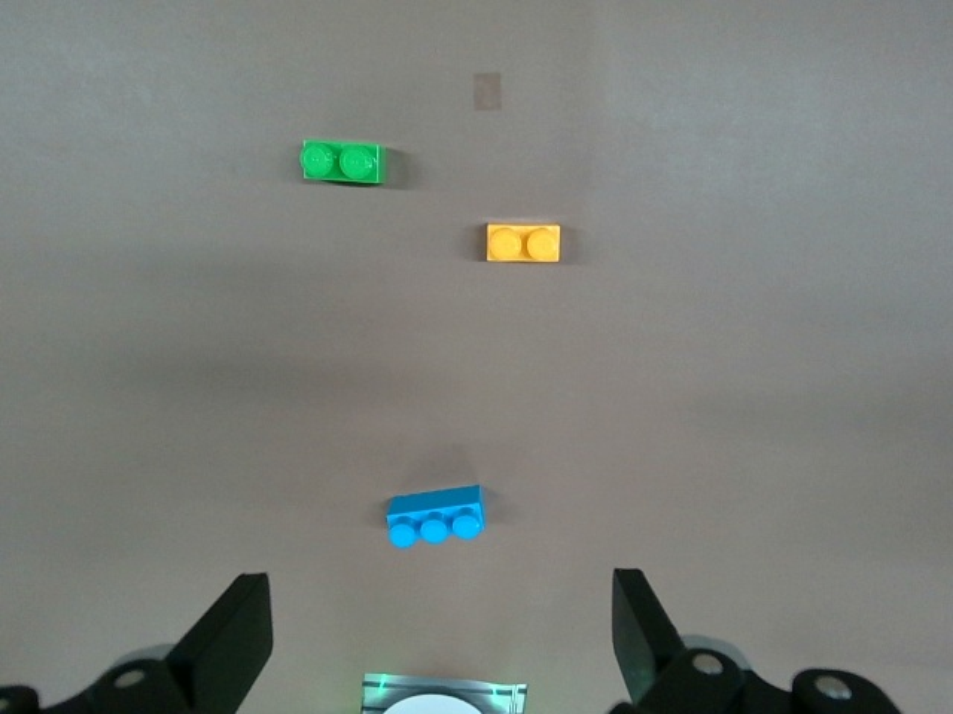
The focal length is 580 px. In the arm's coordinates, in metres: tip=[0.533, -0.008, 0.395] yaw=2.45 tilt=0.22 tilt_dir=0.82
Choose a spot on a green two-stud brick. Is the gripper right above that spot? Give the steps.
Green two-stud brick: pixel (349, 162)
Where the gripper would land: (475, 299)
Gap right in the picture ≈ -0.098 m
Gap up in the picture ≈ 0.124 m
Picture right, in the arm's axes = (cos(yaw), sin(yaw)) = (cos(2.45), sin(2.45)) = (-0.770, 0.638)
Picture up, in the arm's axes = (-sin(yaw), cos(yaw)) = (-0.638, -0.770)
Move = gap right × picture right + gap up × picture up = -0.098 × (-0.770, 0.638) + 0.124 × (-0.638, -0.770) = (-0.004, -0.158) m
New position = tip + move = (0.533, -0.008) + (-0.004, -0.158) = (0.529, -0.166) m
Length of the move = √((-0.004)² + (-0.158)²) = 0.158 m
Lined up (within 0.02 m)? 0.158 ≥ 0.02, so no
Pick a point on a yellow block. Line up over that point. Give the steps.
Yellow block: pixel (511, 244)
Where the gripper would land: (475, 299)
Gap right in the picture ≈ 0.032 m
Gap up in the picture ≈ 0.055 m
Picture right, in the arm's axes = (cos(yaw), sin(yaw)) = (cos(2.45), sin(2.45)) = (-0.770, 0.638)
Picture up, in the arm's axes = (-sin(yaw), cos(yaw)) = (-0.638, -0.770)
Move = gap right × picture right + gap up × picture up = 0.032 × (-0.770, 0.638) + 0.055 × (-0.638, -0.770) = (-0.060, -0.022) m
New position = tip + move = (0.533, -0.008) + (-0.060, -0.022) = (0.473, -0.030) m
Length of the move = √((-0.060)² + (-0.022)²) = 0.064 m
Lined up before moving (within 0.02 m)? 0.064 ≥ 0.02, so no
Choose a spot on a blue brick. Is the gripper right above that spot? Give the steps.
Blue brick: pixel (435, 513)
Where the gripper would land: (475, 299)
Gap right in the picture ≈ -0.043 m
Gap up in the picture ≈ -0.210 m
Picture right, in the arm's axes = (cos(yaw), sin(yaw)) = (cos(2.45), sin(2.45)) = (-0.770, 0.638)
Picture up, in the arm's axes = (-sin(yaw), cos(yaw)) = (-0.638, -0.770)
Move = gap right × picture right + gap up × picture up = -0.043 × (-0.770, 0.638) + (-0.210) × (-0.638, -0.770) = (0.167, 0.134) m
New position = tip + move = (0.533, -0.008) + (0.167, 0.134) = (0.700, 0.126) m
Length of the move = √(0.167² + 0.134²) = 0.214 m
Lined up (within 0.02 m)? 0.214 ≥ 0.02, so no
